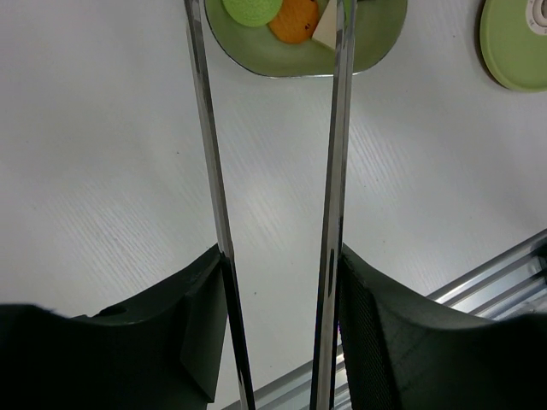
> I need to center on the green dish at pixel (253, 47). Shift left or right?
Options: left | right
left
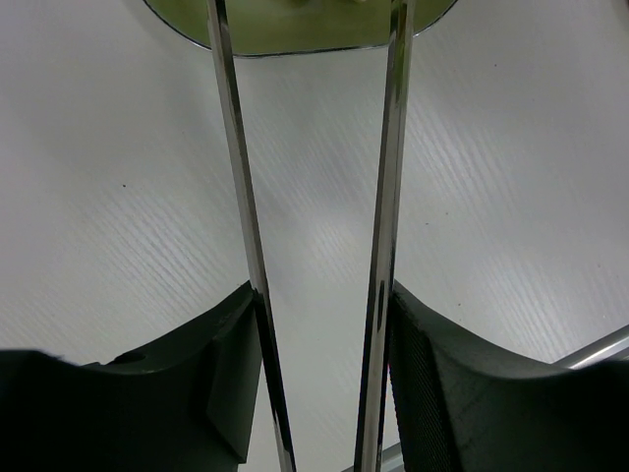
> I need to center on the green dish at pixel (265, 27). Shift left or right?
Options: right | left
left
